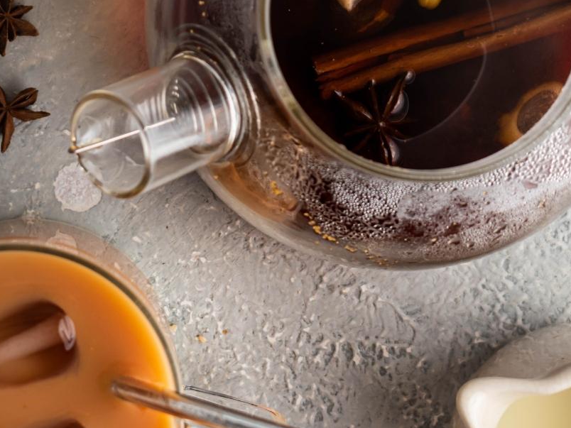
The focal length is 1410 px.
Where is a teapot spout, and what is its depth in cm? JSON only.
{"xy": [157, 125], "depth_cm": 35.2}
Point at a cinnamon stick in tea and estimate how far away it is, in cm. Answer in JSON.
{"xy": [456, 50], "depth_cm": 37.1}
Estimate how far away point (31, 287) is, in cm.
37.4
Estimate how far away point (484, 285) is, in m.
0.445
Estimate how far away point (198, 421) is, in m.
0.360
